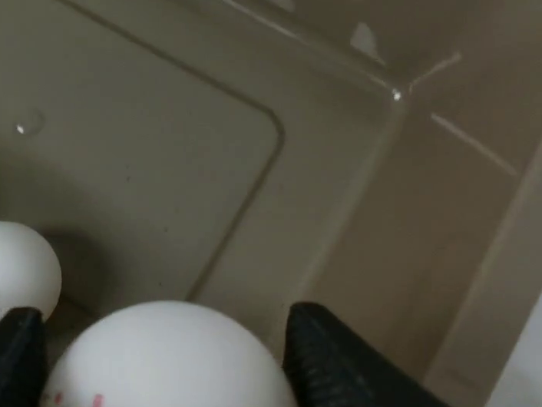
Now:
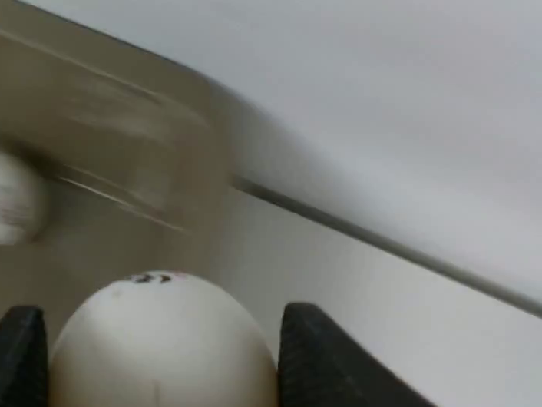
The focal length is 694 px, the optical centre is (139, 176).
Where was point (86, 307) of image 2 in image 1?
moved
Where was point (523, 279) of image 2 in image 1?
out of view
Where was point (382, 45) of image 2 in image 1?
out of view
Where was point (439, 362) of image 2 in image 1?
out of view
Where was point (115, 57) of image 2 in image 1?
out of view
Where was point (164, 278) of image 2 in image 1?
moved
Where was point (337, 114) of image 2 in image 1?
out of view
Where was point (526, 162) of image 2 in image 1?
out of view
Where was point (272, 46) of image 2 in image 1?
out of view
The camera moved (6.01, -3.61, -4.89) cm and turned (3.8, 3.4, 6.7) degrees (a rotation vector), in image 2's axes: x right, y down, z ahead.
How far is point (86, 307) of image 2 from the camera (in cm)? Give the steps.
In image 1: it moved, so can't triangulate
Estimated depth ≈ 11.5 cm
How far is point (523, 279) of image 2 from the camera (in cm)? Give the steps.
In image 1: out of view, so can't triangulate
Estimated depth ≈ 30.6 cm
